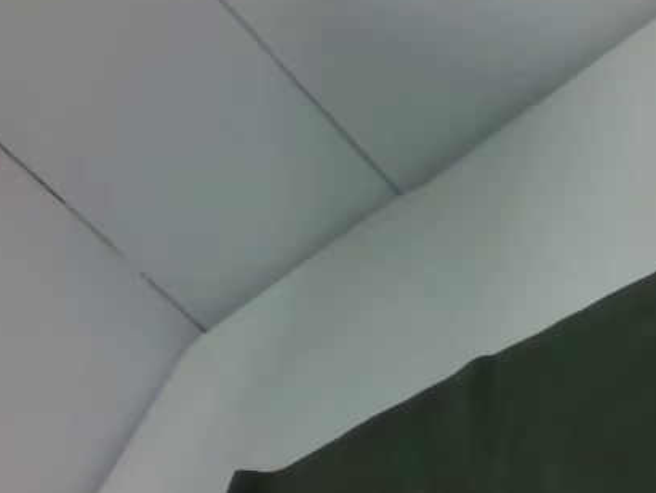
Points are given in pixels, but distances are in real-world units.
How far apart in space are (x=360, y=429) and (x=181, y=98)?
555 mm

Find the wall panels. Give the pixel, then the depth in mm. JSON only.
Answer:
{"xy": [183, 111], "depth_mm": 1128}

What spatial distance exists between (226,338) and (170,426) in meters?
0.15

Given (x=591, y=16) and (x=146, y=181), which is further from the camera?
(x=146, y=181)

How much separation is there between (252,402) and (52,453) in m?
0.31

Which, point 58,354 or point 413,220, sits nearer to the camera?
point 413,220

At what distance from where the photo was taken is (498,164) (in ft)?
3.02

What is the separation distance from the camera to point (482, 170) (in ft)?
3.09

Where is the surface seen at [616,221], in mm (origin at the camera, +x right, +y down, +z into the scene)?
(191, -17, 635)

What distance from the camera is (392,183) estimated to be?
1.10 metres

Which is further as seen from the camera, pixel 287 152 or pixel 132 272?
pixel 132 272

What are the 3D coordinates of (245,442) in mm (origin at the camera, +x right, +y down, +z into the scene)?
(-73, 175, 862)

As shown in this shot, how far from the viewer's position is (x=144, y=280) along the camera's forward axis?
1.30m

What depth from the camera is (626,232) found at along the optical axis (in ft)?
2.01

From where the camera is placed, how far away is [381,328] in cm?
81.6

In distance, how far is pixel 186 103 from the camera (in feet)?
3.67

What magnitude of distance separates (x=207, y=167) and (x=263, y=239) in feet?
0.37

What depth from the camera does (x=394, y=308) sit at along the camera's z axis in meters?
0.83
